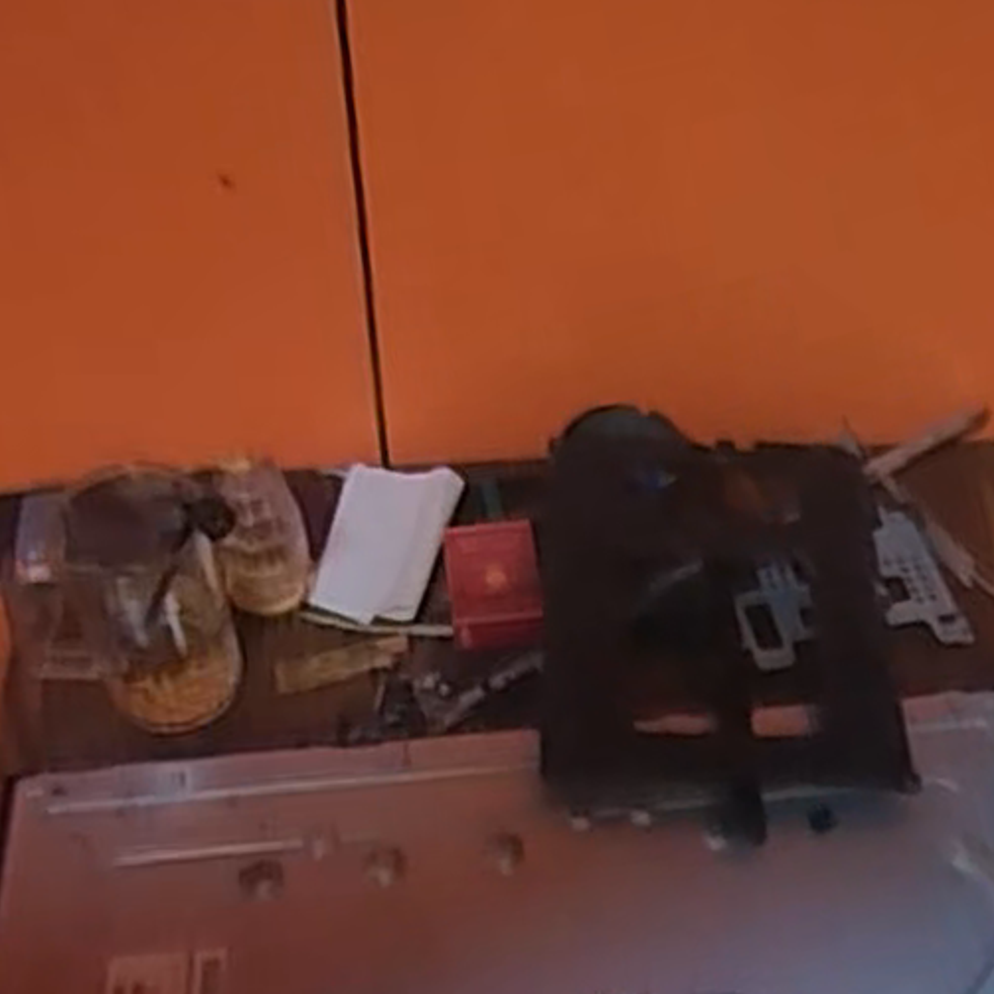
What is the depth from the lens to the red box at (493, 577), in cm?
88.8
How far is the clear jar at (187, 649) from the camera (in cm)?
83.3
